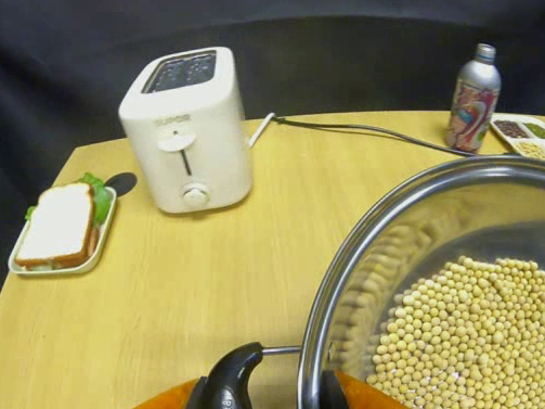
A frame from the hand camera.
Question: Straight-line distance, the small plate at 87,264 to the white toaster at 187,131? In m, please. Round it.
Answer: 0.19 m

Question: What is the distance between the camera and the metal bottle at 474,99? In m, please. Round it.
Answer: 0.40 m

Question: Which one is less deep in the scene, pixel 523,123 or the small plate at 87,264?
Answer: the small plate at 87,264

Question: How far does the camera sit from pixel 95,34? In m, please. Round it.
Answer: 0.48 m

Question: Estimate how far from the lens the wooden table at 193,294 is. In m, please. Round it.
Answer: 0.32 m

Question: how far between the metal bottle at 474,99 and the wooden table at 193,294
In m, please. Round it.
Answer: 0.45 m

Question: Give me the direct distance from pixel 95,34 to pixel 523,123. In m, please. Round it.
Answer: 0.78 m

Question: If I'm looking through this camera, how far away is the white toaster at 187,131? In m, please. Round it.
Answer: 0.33 m

